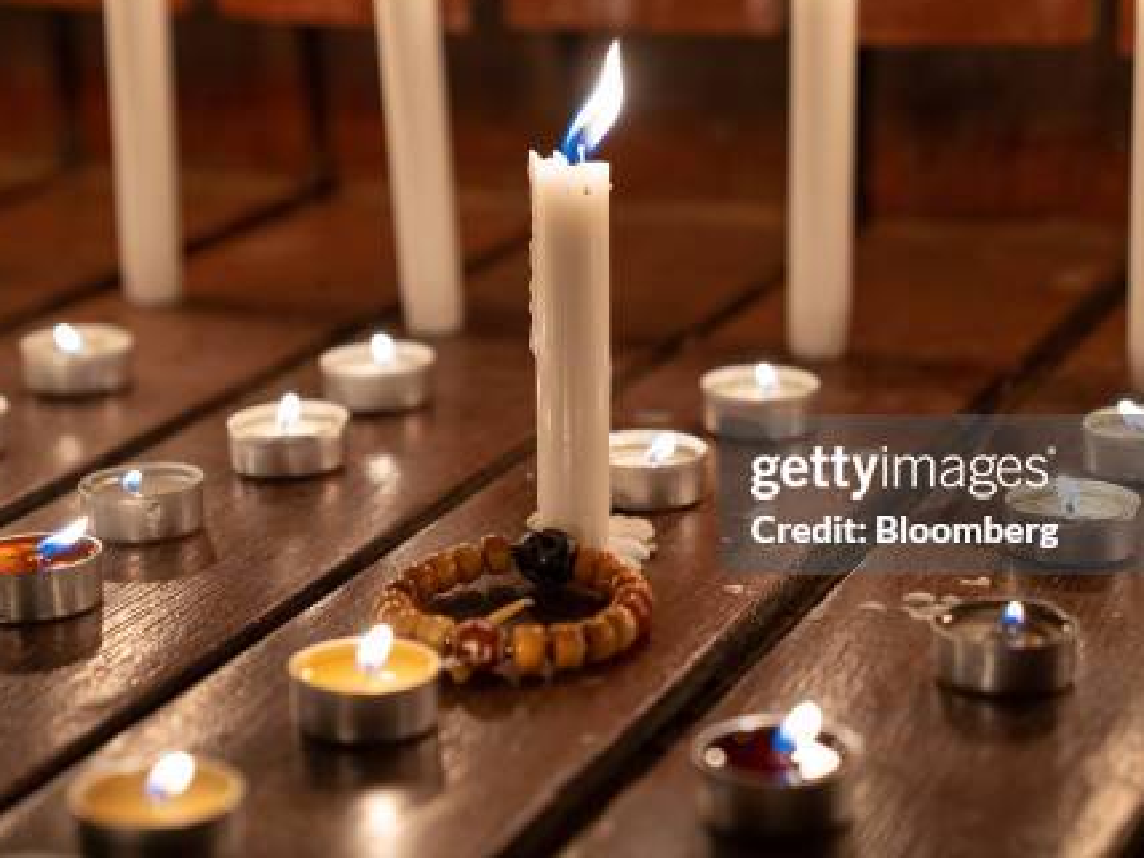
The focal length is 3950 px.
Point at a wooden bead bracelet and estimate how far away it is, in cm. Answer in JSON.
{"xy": [522, 637], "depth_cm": 104.6}
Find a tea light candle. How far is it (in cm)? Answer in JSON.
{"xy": [776, 773], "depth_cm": 97.8}
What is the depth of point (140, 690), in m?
1.05
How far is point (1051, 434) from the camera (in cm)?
122.6
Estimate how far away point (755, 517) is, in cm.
116.3
